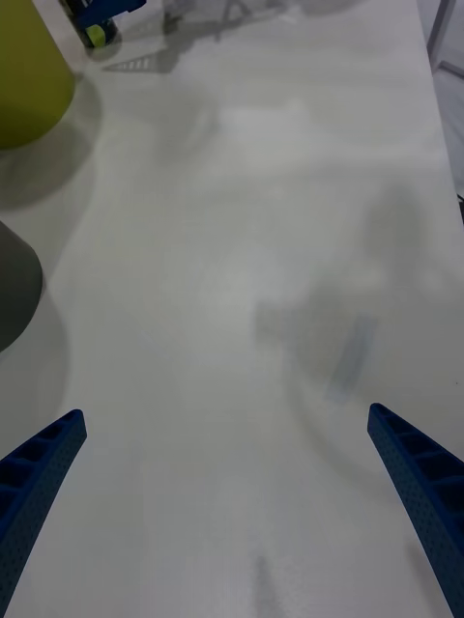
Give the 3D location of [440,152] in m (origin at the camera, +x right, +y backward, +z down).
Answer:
(0.210, -0.378, -0.160)

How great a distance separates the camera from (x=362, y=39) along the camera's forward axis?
0.445m

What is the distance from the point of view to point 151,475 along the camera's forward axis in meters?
0.332

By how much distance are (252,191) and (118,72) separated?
284 millimetres

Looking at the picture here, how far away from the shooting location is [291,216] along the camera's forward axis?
384 millimetres

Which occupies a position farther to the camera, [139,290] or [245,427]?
[139,290]

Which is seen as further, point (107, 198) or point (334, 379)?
point (107, 198)

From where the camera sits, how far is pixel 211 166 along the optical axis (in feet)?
1.395

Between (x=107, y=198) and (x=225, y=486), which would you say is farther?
(x=107, y=198)

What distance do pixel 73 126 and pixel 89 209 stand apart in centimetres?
14.2

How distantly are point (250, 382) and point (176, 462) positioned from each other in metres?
0.095

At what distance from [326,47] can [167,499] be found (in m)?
0.520

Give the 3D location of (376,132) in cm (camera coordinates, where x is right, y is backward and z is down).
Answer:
(15.4, -39.8, -18.9)

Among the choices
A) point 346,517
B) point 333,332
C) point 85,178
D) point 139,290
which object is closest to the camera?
point 346,517

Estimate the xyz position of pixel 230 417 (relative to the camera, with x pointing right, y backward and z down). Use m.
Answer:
(0.000, -0.333, 0.094)

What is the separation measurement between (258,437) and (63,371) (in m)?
0.210

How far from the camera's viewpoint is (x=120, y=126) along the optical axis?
18.77 inches

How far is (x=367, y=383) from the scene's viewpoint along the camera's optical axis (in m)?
0.321

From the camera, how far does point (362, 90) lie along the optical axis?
419mm

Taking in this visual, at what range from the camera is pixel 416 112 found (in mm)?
398

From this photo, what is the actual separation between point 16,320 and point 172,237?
0.615ft

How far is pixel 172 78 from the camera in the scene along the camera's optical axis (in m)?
0.486

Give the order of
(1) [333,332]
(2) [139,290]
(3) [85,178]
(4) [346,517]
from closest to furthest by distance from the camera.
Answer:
(4) [346,517] → (1) [333,332] → (2) [139,290] → (3) [85,178]
